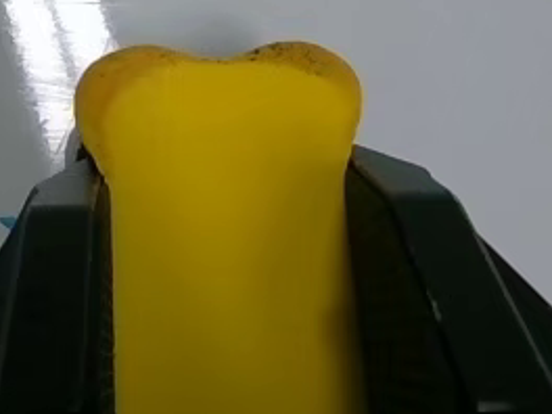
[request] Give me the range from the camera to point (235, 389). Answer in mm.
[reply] I'd estimate 84 millimeters.
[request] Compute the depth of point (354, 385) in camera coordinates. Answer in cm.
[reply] That's 8.8 centimeters.
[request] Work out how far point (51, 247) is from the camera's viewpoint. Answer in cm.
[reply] I'd say 7.6 centimeters.
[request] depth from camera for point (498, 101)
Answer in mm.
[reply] 131 millimeters, roughly.
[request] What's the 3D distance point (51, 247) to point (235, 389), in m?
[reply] ~0.023 meters
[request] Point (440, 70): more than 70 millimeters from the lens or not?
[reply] Yes
